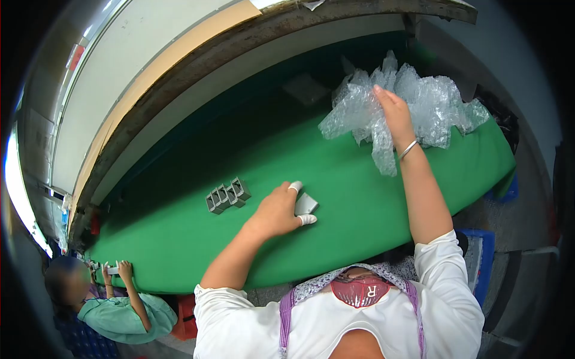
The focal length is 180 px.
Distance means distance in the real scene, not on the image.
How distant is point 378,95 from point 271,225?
0.968 feet

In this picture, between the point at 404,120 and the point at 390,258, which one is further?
the point at 390,258

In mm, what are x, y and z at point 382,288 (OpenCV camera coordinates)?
(140, 149, 214)

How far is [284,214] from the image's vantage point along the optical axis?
1.101 ft

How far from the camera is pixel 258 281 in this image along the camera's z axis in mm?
390

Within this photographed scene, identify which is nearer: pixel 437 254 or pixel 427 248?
pixel 437 254

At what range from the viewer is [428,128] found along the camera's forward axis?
0.305 meters

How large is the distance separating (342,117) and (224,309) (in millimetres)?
377

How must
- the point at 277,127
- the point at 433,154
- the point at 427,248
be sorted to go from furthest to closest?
1. the point at 277,127
2. the point at 433,154
3. the point at 427,248

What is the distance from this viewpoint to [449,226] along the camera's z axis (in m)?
0.243

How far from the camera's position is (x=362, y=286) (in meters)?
0.234

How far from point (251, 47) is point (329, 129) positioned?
20.1 cm

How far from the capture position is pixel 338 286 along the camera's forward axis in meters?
0.243

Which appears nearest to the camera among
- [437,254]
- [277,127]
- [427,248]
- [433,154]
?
[437,254]

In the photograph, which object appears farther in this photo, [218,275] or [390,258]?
[390,258]

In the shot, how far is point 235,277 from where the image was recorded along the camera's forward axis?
0.325m

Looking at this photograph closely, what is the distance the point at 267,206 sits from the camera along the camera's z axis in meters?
0.346

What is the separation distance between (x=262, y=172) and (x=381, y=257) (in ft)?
1.370

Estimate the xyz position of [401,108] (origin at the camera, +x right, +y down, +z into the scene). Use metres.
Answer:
(0.189, -0.130, 0.240)

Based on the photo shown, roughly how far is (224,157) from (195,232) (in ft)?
0.867

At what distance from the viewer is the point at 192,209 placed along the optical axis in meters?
0.564

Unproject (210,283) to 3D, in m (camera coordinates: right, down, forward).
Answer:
(-0.159, 0.199, 0.320)

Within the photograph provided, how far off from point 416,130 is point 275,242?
0.417 m
